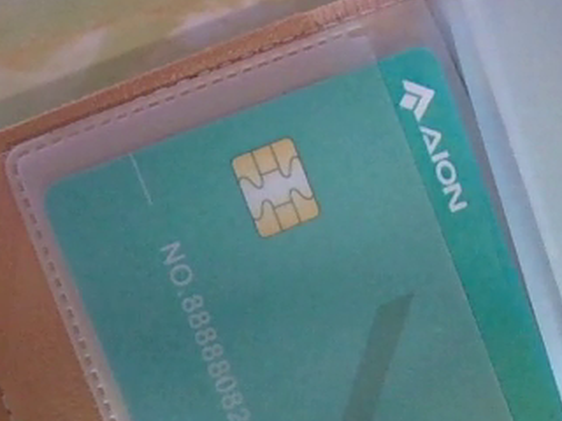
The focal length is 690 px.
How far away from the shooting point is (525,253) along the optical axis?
0.093 metres

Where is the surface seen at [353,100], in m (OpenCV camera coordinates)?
(0.010, -0.015, 0.091)

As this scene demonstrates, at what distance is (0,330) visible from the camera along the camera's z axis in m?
0.090

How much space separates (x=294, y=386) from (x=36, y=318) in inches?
1.36

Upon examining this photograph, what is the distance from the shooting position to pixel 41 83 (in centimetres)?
9.7

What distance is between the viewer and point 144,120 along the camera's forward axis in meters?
0.090

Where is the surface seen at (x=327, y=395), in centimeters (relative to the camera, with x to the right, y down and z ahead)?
(0.6, 2.4, 9.2)

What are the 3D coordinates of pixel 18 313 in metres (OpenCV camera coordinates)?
(-0.034, 0.013, 0.090)

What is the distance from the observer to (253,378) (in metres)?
0.091

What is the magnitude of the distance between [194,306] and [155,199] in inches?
0.58

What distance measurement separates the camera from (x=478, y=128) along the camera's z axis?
91 millimetres

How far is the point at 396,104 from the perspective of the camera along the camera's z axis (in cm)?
9.1

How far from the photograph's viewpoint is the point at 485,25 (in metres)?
0.090

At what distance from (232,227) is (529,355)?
0.044m

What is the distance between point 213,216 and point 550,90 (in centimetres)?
4.7

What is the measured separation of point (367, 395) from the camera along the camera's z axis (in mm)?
93

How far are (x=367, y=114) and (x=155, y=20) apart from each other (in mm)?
33

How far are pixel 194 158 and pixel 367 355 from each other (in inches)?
1.36
